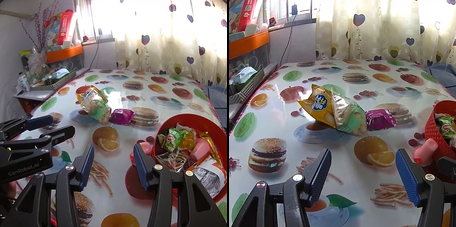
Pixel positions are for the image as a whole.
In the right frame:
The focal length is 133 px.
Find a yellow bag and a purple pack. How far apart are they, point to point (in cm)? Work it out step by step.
Yellow bag: pixel (318, 104), depth ≈ 25.8 cm
Purple pack: pixel (380, 120), depth ≈ 26.7 cm
Offset in the image plane ≈ 13.1 cm
Depth offset = 26.7 − 25.8 = 0.9 cm
Total distance = √(offset in the image plane² + depth offset²) = √(13.1² + 0.9²) = 13.1 cm
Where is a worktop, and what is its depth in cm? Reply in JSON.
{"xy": [281, 123], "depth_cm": 27.0}
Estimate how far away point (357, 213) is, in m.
0.157
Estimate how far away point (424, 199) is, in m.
0.060
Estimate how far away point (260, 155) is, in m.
0.201
